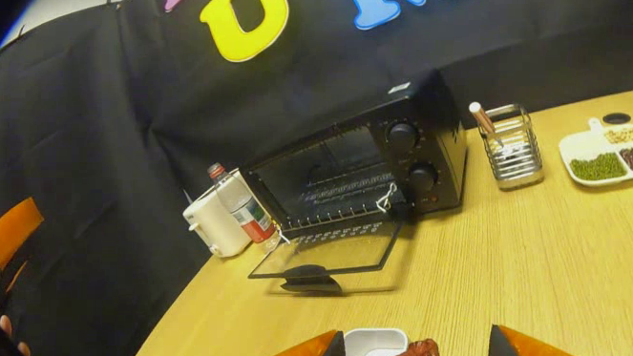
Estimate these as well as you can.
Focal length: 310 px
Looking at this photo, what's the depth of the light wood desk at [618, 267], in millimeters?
Seen from the camera, the light wood desk at [618, 267] lies at a depth of 152mm.

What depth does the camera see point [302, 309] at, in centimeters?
In camera coordinates, point [302, 309] has a depth of 37.3cm.

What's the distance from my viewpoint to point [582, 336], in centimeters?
Point [582, 336] appears at a camera distance of 12.8cm.

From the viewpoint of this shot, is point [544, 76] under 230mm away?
No.

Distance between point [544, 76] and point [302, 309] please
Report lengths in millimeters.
The straight-line distance between point [544, 76] and point [302, 309] is 668mm.

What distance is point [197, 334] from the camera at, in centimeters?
From the viewpoint of this photo, point [197, 334] is 47.2cm away.

